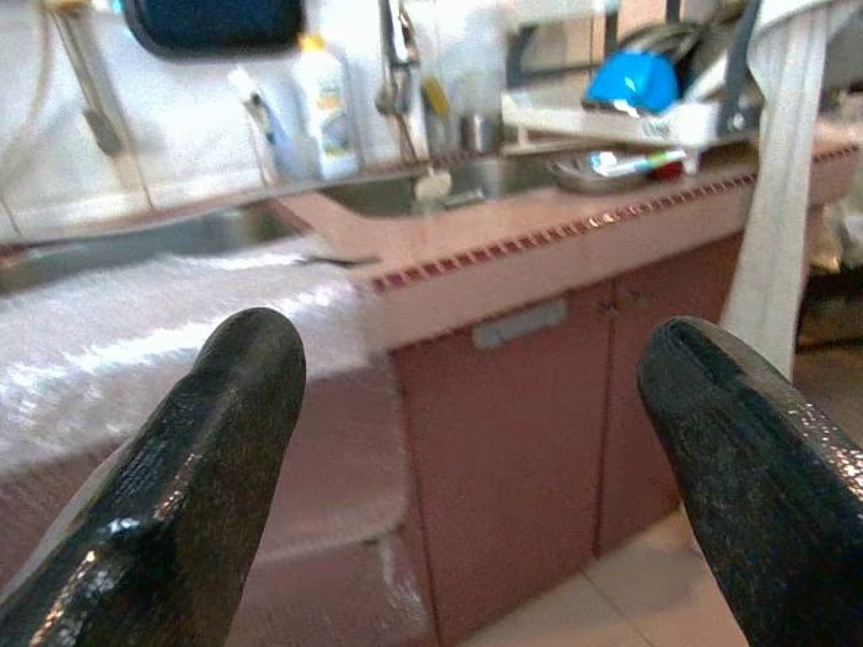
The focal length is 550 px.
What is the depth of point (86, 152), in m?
0.839
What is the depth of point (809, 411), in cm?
7.0
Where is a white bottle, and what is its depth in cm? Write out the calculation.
Location: (318, 73)
Edge pixels: (302, 110), (347, 100)
Size in pixels = √((347 - 302)² + (110 - 100)²) = 46 px
Physical size ≈ 7.7 cm
Distance from the camera = focal length · physical size / size in pixels = 550 · 7.7 / 46 = 92.1 cm
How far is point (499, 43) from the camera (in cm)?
109.1
